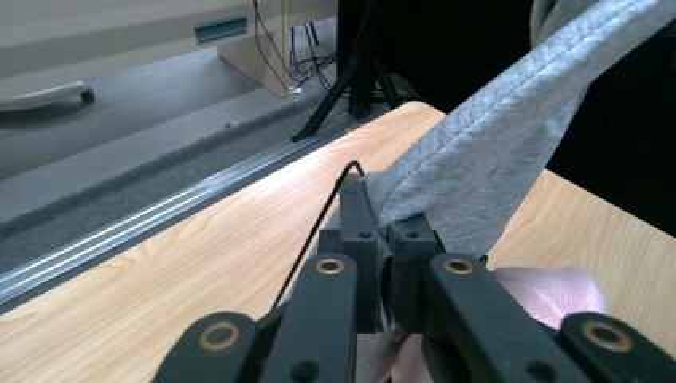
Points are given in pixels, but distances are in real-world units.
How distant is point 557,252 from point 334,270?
42.0 cm

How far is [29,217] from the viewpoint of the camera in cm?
105.5

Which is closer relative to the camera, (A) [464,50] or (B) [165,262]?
(B) [165,262]

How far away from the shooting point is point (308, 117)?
5.163ft

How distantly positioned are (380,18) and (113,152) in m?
1.12

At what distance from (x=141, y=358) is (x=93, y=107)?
1548 mm

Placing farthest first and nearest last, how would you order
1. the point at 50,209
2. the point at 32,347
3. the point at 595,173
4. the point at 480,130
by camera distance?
the point at 595,173
the point at 50,209
the point at 32,347
the point at 480,130

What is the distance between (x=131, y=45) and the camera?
108.8 cm

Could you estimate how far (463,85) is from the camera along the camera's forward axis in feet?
4.51

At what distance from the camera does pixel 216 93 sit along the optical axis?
64.06 inches

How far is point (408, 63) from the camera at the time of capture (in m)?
1.51

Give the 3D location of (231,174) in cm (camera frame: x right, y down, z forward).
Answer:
(-39.2, -6.2, 127.0)

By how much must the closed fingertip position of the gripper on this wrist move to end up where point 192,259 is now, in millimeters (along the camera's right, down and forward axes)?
(-159, 61, 238)

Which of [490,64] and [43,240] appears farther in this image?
[490,64]

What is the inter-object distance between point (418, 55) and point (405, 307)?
1.53m

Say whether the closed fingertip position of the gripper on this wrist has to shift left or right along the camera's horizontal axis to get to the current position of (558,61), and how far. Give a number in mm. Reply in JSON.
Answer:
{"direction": "right", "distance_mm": 40}

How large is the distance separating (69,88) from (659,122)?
2.06 metres

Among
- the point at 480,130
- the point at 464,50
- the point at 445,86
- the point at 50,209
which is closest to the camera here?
the point at 480,130

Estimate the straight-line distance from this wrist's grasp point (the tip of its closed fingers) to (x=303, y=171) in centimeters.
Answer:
35.0

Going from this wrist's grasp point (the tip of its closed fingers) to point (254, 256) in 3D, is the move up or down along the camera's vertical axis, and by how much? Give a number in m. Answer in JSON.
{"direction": "down", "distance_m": 0.060}

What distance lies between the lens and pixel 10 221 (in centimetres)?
104.1

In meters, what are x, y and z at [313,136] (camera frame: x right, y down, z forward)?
(-0.109, -0.237, 1.490)

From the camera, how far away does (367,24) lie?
1302mm

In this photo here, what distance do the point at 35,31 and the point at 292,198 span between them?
3.242 ft

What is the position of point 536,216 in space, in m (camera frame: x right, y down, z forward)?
(0.253, 0.031, 0.439)

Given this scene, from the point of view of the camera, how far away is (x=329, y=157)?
0.48 m
